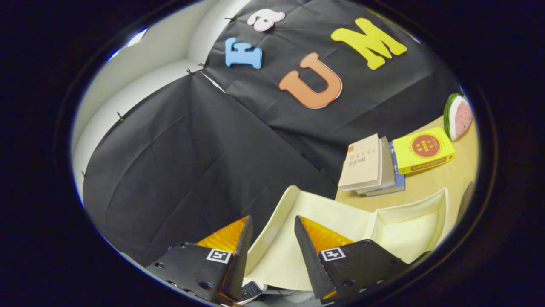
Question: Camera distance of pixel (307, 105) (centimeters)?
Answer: 76.5 cm

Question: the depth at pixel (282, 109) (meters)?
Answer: 0.853 m

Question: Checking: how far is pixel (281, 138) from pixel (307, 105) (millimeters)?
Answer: 316 mm

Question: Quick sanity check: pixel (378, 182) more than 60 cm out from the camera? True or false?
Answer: false

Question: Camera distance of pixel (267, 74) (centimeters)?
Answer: 75.4 cm

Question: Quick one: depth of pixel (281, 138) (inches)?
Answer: 37.5 in

